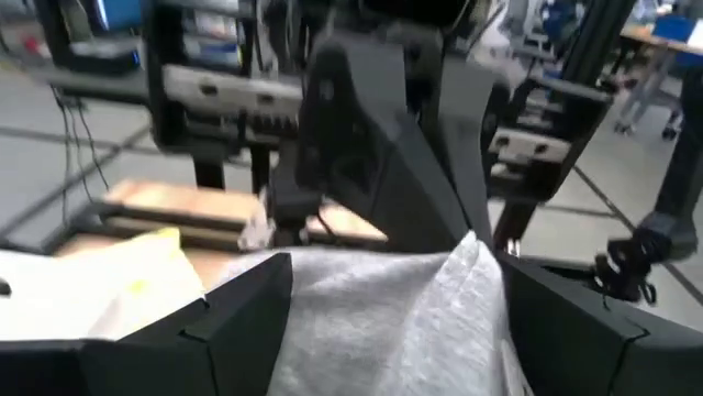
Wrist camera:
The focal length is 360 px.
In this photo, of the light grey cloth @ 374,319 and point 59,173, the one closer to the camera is the light grey cloth @ 374,319.
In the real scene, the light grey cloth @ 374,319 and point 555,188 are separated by 13.8 cm, point to point.
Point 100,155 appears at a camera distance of 246.8 cm.
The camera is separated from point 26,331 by 32.6 cm.
